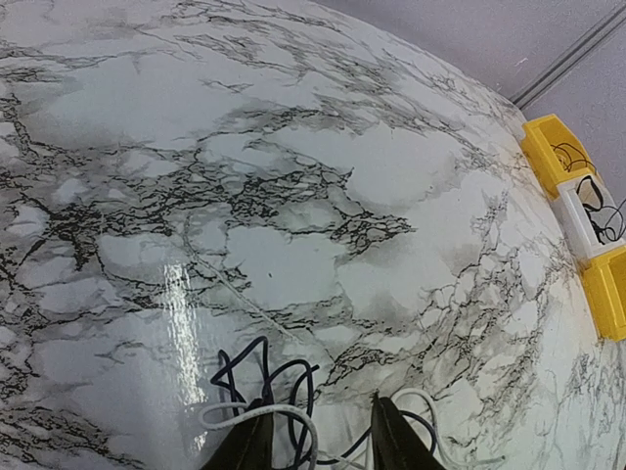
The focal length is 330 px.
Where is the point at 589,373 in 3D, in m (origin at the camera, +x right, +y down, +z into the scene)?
(0.315, 0.154, 0.274)

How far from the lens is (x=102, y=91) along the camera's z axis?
0.147 meters

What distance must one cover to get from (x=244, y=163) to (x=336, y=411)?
0.133m

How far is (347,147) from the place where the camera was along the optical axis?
220mm

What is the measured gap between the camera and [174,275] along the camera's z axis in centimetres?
12.8

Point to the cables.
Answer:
(266,385)

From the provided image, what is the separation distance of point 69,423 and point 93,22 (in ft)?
0.820

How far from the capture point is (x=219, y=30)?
0.220 metres

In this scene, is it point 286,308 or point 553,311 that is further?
point 553,311

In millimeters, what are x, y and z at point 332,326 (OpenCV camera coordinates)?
(6, 40, 153)

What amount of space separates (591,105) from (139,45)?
0.810m

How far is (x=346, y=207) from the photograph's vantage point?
193mm

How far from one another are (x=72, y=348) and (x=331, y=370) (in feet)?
0.360

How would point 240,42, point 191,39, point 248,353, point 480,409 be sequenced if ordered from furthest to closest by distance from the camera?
point 240,42
point 191,39
point 480,409
point 248,353

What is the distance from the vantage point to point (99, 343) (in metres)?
0.101

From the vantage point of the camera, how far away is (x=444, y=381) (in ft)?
0.559

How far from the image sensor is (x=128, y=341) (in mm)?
108

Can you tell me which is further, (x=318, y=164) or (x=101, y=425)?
(x=318, y=164)
